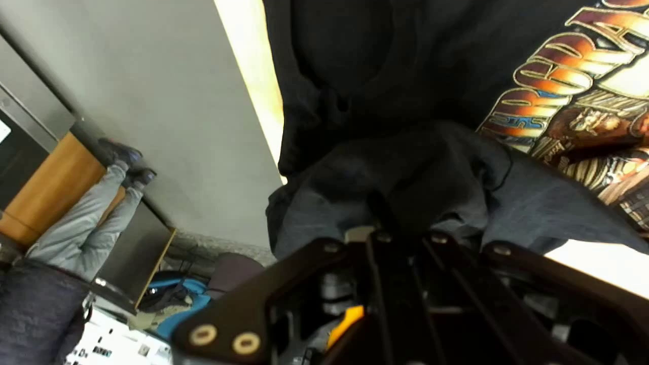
### What's the distance to the lettering @ x=555, y=68 from the camera position?
Somewhere near 0.25 metres.

### How far back from the lens is the spot at x=41, y=159?
I'd say 2.07 metres.

### Depth to the spot at x=101, y=140, please.
Roughly 2.40 metres from the viewpoint.

### Please report the distance between the lens and the spot at x=132, y=238.
Around 2.68 metres.

